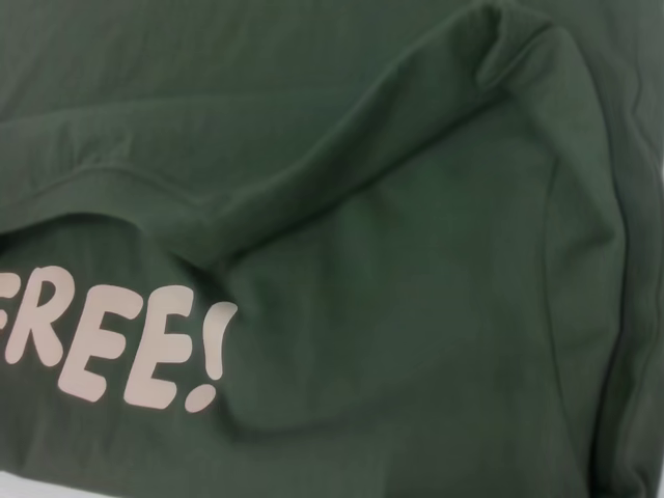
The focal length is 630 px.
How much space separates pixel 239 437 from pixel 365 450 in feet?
0.179

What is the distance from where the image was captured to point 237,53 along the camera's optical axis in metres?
0.327

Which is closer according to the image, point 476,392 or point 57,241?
point 476,392

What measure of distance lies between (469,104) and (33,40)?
30.9 cm

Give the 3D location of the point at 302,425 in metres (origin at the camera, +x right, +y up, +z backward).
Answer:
(-0.014, -0.067, -0.240)

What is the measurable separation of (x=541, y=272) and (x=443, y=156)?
0.064 meters

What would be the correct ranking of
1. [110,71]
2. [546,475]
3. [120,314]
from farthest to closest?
1. [110,71]
2. [120,314]
3. [546,475]

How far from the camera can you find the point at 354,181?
10.48 inches

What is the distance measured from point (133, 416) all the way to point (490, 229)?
0.173m

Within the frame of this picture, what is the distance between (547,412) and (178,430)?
149mm

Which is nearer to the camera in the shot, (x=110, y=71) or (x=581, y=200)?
(x=581, y=200)

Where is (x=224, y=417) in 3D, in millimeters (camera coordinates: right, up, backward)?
(-46, -68, -257)

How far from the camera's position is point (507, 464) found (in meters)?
0.206

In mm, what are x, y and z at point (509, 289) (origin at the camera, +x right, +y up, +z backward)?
(61, -14, -223)

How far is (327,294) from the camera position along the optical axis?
25.5cm

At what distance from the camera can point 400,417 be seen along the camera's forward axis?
22.5cm

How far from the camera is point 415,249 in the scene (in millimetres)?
245

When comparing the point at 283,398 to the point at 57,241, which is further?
the point at 57,241

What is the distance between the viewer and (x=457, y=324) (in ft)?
0.747

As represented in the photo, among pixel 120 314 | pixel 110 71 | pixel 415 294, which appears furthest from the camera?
pixel 110 71

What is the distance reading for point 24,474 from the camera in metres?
0.293

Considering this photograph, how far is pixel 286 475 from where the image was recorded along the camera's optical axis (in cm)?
23.6

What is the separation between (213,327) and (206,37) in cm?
16.4
